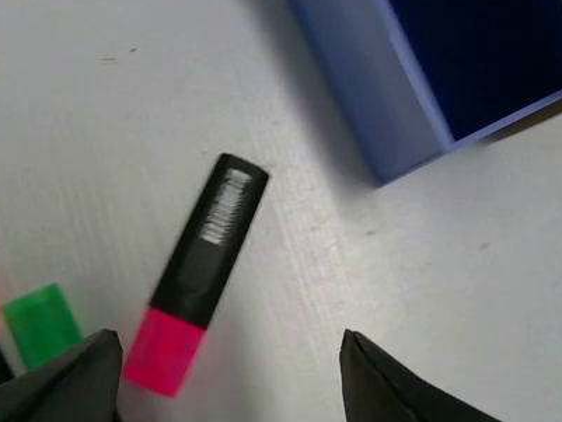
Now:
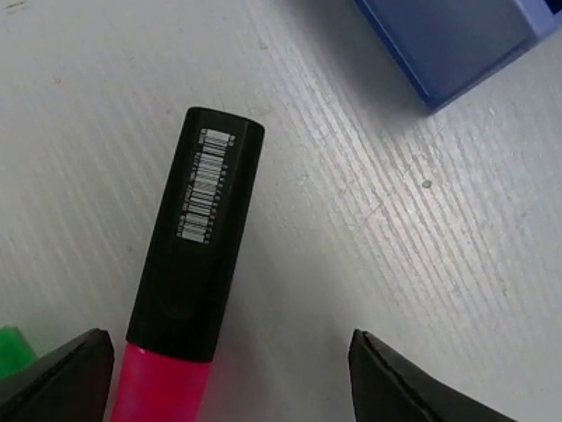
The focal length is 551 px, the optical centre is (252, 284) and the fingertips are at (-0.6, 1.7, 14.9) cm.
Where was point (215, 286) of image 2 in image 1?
[220, 276]
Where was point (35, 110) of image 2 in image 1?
[107, 133]
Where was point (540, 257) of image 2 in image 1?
[435, 293]
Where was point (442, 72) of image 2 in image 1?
[389, 161]
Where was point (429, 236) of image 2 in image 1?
[367, 267]
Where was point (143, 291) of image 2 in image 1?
[167, 272]
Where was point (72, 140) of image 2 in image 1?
[130, 160]
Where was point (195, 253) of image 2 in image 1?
[211, 250]
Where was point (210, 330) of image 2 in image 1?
[211, 306]
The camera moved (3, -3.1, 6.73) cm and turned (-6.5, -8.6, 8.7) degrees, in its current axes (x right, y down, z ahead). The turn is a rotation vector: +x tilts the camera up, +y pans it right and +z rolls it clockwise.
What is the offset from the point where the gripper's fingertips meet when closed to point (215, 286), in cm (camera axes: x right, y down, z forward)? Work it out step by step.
Match in image 1: (220, 276)
Lens distortion: small
Without the rotation = (220, 276) rotated by (6.5, 8.6, -8.7) degrees = (297, 212)
Parallax in x = 297 - 215 = 82 px
Pixels from centre = 297 - 252 = 45 px
Depth = (focal length × move right - pixels from centre × move ahead) / parallax = (551 × 3 - 45 × 6.73) / 82 = (1653 - 302.85) / 82 = 1350.15 / 82 = 16.5 cm
Right of the camera = (x - centre x) × depth / focal length = (215 - 252) × 16.5 / 551 = -1.1 cm
Down from the camera = (y - centre y) × depth / focal length = (286 - 284) × 16.5 / 551 = 0.1 cm
Offset = (right, down, depth) - fingertips = (-1.1, 0.1, 16.5) - (-0.6, 1.7, 14.9) = (-0.5, -1.6, 1.6) cm
Between the fingers? no
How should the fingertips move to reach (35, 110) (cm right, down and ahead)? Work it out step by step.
Match in image 1: (107, 133)
Lens distortion: small
Without the rotation = (107, 133) rotated by (6.5, 8.6, -8.7) degrees = (163, 87)
Parallax in x = 163 - 35 = 128 px
Pixels from centre = 163 - 252 = -89 px
Depth = (focal length × move right - pixels from centre × move ahead) / parallax = (551 × 3 - (-89) × 6.73) / 128 = (1653 - (-598.97)) / 128 = 2251.97 / 128 = 17.6 cm
Right of the camera = (x - centre x) × depth / focal length = (35 - 252) × 17.6 / 551 = -6.9 cm
Down from the camera = (y - centre y) × depth / focal length = (110 - 284) × 17.6 / 551 = -5.6 cm
Offset = (right, down, depth) - fingertips = (-6.9, -5.6, 17.6) - (-0.6, 1.7, 14.9) = (-6.3, -7.3, 2.7) cm
Between the fingers? no
